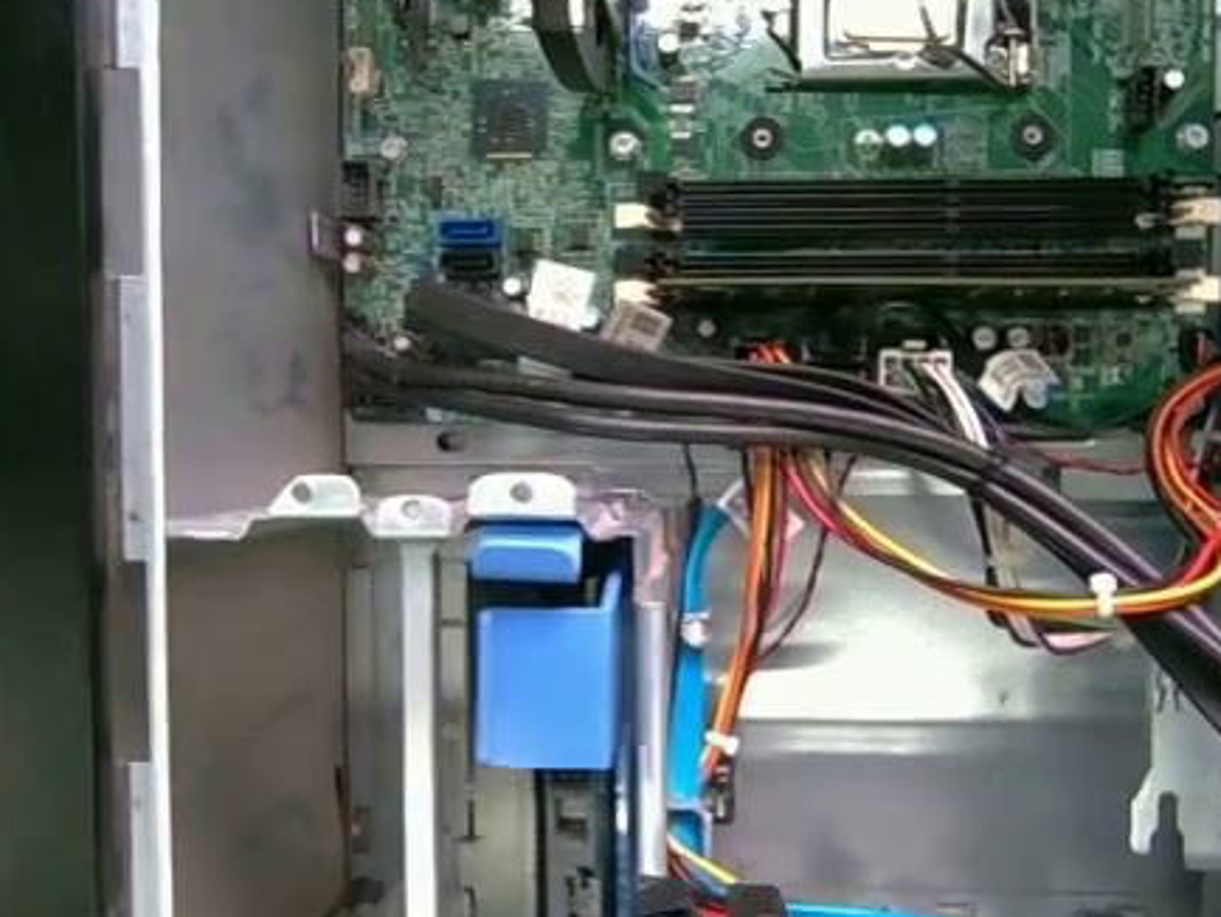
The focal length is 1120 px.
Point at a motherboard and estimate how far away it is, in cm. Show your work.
Position in the image: (822, 80)
Endpoints: (346, 101), (1218, 115)
Span in pixels = sqrt((1218 - 346)^2 + (115 - 101)^2) = 872 px
True span: about 24.4 cm
Depth = focal length * true span / span in pixels = 1120 * 24.4 / 872 = 31.3 cm
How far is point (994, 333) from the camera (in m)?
0.30
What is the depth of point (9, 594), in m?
0.17
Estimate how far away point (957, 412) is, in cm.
26.9
